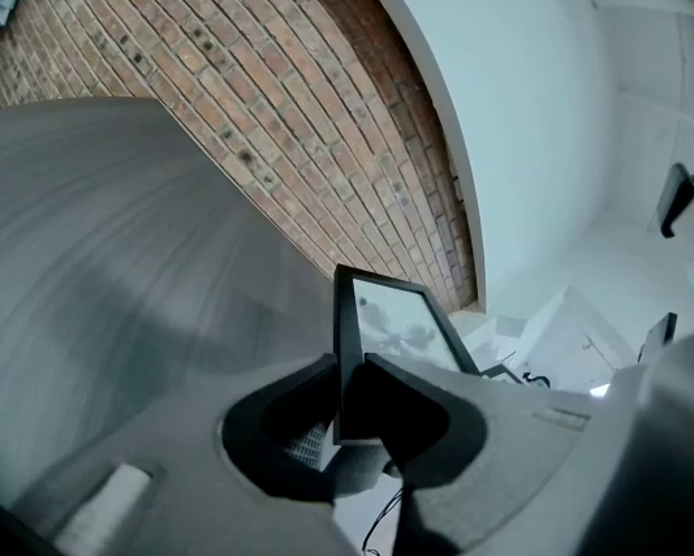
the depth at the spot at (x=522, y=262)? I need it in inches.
Around 38.6 in.
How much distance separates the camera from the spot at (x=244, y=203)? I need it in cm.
Around 55.4 cm.
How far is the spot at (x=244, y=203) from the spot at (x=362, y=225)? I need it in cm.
Around 43.8 cm.
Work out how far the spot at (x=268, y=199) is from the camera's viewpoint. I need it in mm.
Around 614 mm.
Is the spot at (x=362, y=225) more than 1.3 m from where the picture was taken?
No.
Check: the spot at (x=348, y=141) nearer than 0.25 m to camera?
No.
